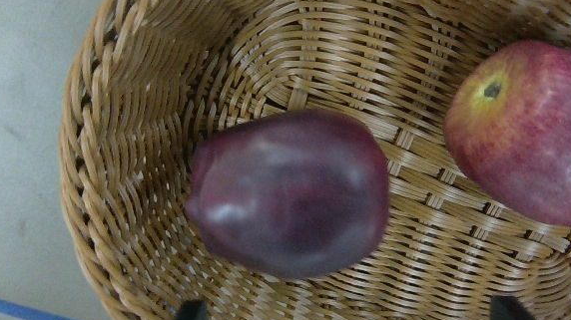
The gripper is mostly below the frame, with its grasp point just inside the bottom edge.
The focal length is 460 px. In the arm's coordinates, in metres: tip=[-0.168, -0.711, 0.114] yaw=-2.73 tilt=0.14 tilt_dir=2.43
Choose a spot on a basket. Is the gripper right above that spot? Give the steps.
Basket: at (359, 9)
Spot straight below the gripper: (332, 252)
Gap right in the image: about 0.021 m
Gap up in the image: about 0.103 m
Image right, in the arm's axes = (cos(yaw), sin(yaw)) = (cos(-2.73), sin(-2.73)) = (-0.916, -0.400)
Image up, in the arm's axes = (-sin(yaw), cos(yaw)) = (0.400, -0.916)
Move = gap right * image right + gap up * image up = 0.021 * (-0.916, -0.400) + 0.103 * (0.400, -0.916) = (0.022, -0.103) m
New position = tip + move = (-0.168, -0.711) + (0.022, -0.103) = (-0.146, -0.814) m
Length of the move = sqrt(0.022^2 + (-0.103)^2) = 0.105 m
Lined up (within 0.02 m)? 0.105 >= 0.02, so no
